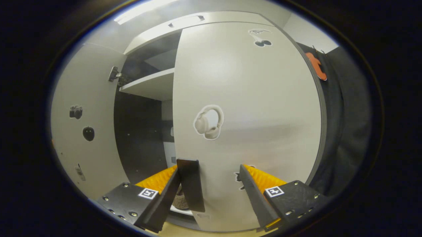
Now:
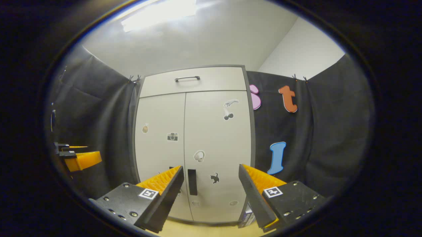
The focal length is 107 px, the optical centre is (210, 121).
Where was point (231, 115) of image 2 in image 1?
[266, 42]
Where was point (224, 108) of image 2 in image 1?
[250, 34]
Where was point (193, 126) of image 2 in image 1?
[192, 61]
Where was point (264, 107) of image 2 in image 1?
hidden
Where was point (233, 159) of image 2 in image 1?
[290, 130]
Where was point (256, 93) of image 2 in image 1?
hidden
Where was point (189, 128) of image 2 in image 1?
[185, 66]
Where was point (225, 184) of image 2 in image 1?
hidden
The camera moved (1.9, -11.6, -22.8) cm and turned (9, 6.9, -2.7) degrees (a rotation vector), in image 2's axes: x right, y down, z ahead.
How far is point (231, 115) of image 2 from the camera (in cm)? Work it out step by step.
Match in image 1: (266, 42)
Lens distortion: too large to triangulate
Depth: about 40.0 cm
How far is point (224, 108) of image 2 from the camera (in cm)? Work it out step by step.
Match in image 1: (250, 34)
Lens distortion: too large to triangulate
Depth: about 40.9 cm
